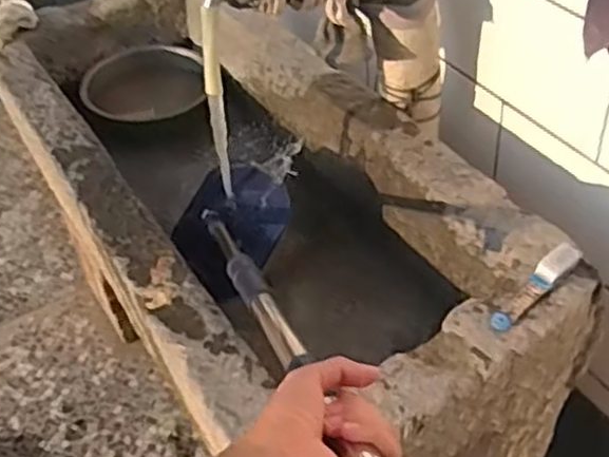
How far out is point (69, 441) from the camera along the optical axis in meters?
1.71

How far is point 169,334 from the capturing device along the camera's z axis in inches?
37.72

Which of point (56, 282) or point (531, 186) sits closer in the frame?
point (531, 186)

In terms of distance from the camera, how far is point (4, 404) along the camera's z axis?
5.842 ft

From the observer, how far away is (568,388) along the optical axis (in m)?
1.01

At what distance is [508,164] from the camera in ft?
4.29

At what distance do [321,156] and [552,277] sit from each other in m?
0.54

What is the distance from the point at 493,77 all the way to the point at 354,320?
18.05 inches

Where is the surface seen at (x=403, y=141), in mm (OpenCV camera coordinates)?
(152, -132, 1177)

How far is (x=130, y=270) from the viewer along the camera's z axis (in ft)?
3.38

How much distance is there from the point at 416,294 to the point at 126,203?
0.45 metres

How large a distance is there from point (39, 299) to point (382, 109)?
46.00 inches

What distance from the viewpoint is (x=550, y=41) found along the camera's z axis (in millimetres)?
1108

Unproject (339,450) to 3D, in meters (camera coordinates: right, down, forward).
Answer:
(0.020, 0.124, 0.440)

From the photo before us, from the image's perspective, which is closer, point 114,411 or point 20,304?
point 114,411

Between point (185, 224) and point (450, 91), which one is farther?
point (450, 91)

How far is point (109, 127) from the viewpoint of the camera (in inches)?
53.39

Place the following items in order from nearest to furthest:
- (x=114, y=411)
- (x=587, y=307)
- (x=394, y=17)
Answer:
(x=587, y=307) → (x=394, y=17) → (x=114, y=411)

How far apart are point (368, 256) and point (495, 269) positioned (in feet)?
0.85

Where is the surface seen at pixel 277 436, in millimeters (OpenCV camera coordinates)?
(-14, 107, 407)

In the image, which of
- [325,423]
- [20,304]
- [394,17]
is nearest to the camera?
[325,423]

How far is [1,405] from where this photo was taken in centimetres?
177.8

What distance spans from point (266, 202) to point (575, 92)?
1.570ft
